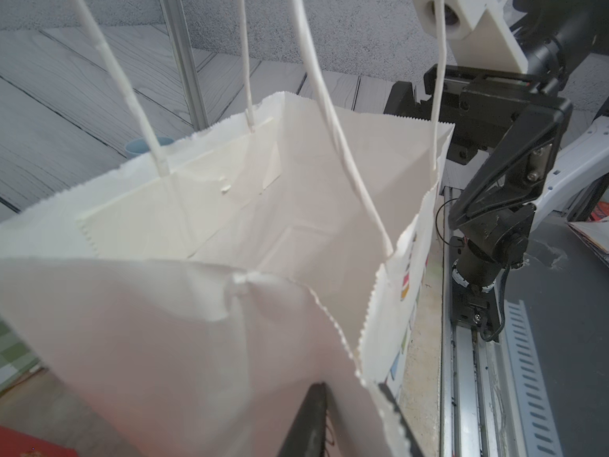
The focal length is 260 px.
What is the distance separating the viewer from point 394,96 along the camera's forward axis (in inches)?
8.61

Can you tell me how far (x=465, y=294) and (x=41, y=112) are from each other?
2.487ft

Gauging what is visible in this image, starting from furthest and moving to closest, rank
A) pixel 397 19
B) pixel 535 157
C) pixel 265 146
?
pixel 397 19 > pixel 265 146 > pixel 535 157

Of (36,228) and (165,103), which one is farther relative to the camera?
(165,103)

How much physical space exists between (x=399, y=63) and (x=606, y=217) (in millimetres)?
555

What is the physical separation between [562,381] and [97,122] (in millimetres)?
883

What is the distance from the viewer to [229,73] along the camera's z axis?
2.374ft

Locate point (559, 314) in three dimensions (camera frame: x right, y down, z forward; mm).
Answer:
(402, 127, 361)

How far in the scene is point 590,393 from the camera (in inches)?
10.95

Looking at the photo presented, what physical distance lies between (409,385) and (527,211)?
0.26 metres

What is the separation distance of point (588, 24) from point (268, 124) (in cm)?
26.3

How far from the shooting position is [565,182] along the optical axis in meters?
0.32

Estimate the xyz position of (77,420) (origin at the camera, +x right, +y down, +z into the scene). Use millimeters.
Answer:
(-220, 177, 286)

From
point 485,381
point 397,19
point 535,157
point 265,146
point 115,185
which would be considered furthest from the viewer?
point 397,19

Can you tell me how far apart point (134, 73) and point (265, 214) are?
0.61 m

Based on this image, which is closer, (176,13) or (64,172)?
(64,172)

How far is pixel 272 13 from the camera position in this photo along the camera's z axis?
61.7 centimetres

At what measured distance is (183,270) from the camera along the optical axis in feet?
0.27

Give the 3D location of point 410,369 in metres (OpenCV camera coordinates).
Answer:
(0.136, 0.168, 0.315)

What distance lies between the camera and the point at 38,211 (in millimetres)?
118

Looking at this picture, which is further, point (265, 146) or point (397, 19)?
point (397, 19)

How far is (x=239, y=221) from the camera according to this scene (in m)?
0.22

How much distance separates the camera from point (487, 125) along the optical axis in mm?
190
